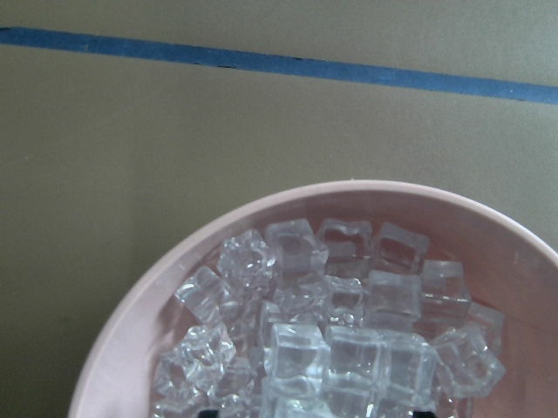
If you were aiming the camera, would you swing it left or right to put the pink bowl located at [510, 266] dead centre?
right
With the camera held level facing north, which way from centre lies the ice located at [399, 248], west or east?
east
